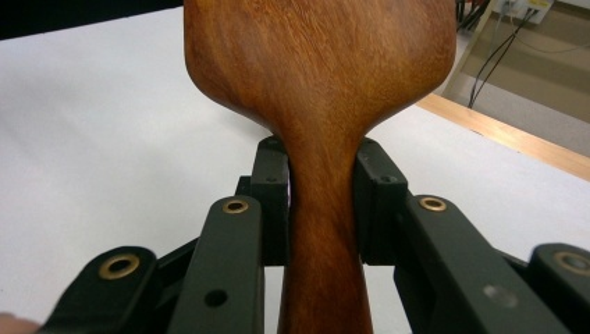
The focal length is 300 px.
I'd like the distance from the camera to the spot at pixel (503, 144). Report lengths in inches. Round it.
Approximately 16 in

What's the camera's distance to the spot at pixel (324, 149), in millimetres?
Approximately 92 mm

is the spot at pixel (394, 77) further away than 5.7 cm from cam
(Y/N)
Y

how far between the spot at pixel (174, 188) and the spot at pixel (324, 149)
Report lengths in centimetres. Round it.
Approximately 20 cm

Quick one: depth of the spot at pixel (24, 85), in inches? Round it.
Approximately 13 in

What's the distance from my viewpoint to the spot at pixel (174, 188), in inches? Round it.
Approximately 10 in

